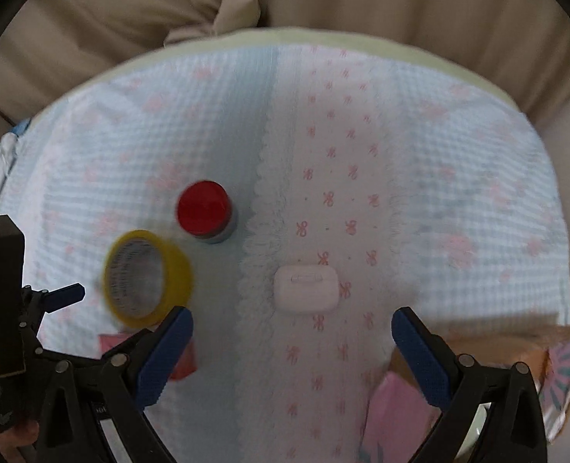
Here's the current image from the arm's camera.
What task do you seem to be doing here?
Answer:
Picking up or sorting small items
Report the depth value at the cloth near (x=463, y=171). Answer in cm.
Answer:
23.3 cm
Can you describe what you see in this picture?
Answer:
A gripper with dark, rounded fingertips is above a floral cloth holding a small white case, a yellow tape roll, a round red-topped object and a pinkish-red item, with an open cardboard box at the lower right.
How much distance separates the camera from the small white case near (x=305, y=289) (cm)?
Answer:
20.2 cm
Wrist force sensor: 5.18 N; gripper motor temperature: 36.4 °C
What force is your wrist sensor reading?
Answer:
5.18 N
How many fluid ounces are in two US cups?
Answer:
16 fluid ounces
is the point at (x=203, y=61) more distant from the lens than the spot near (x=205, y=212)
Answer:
yes
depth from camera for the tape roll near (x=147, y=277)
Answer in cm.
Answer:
21.7 cm
